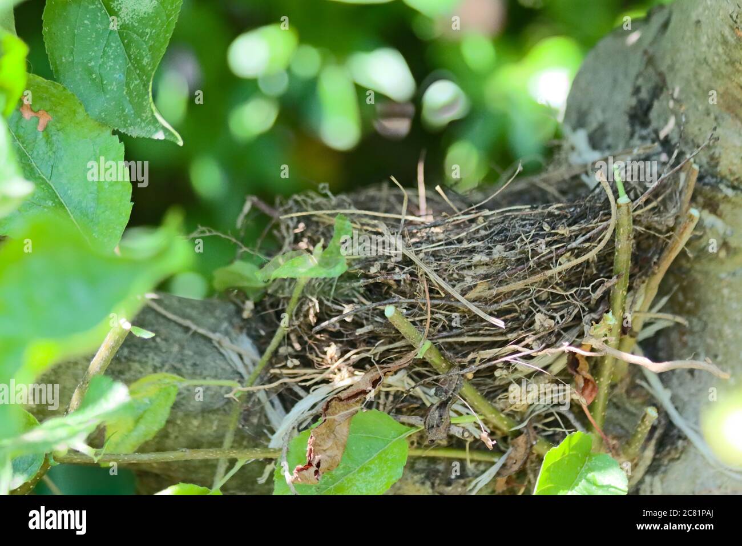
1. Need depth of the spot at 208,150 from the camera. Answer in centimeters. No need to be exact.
48 cm or so.
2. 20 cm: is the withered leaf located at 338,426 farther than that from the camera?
Yes.
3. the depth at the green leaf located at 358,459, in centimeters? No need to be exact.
The green leaf located at 358,459 sits about 30 cm away.
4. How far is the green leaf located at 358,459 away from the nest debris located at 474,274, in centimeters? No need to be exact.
Close to 7 cm.
